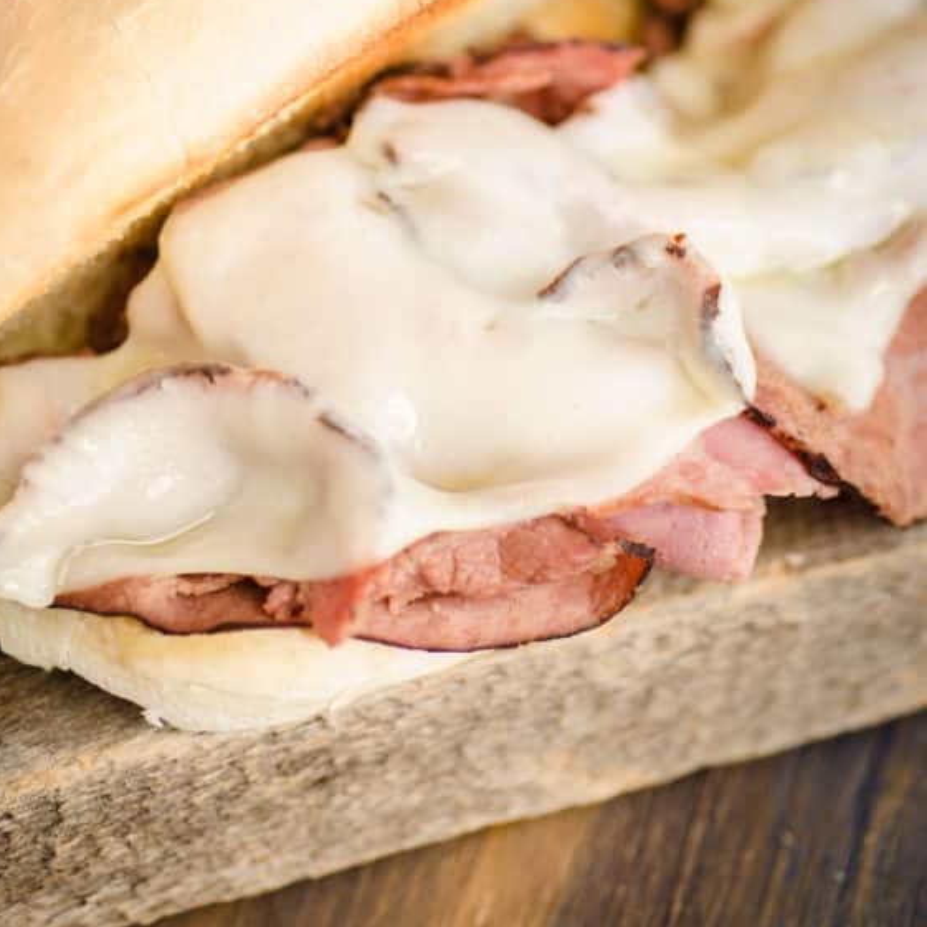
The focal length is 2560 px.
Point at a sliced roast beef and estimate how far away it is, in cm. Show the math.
Pixel: (408, 592)
Opposite edges: (58, 603), (641, 577)
Span in the image = sqrt((641 - 58)**2 + (603 - 577)**2) = 584 px
Real span ~ 6.7 cm
Depth = focal length * real span / span in the image = 2560 * 6.7 / 584 = 29.4 cm
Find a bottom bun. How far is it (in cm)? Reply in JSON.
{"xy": [204, 666], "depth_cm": 29.5}
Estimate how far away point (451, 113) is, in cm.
32.0
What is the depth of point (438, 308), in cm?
29.7
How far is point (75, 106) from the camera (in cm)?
30.1
